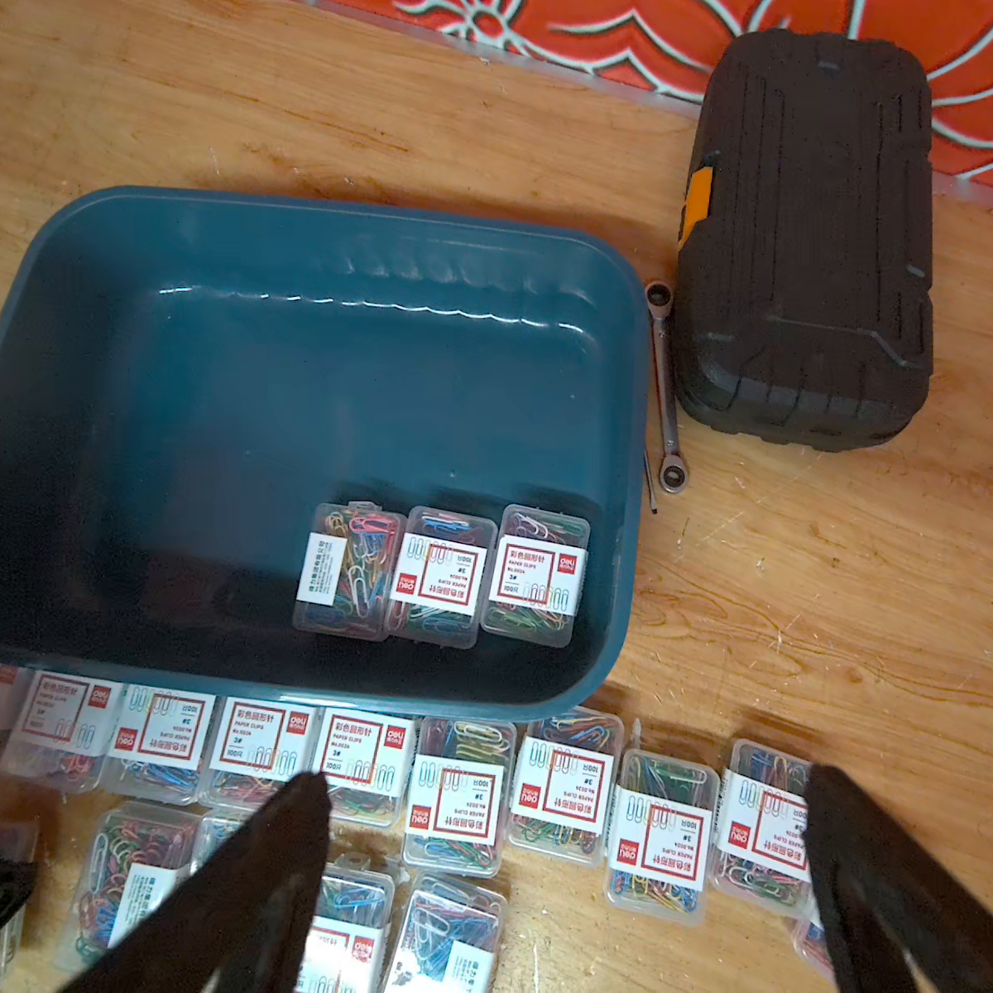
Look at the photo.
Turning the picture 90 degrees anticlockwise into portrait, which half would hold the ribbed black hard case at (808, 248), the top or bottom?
Top.
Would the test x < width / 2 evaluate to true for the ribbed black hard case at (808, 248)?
No.
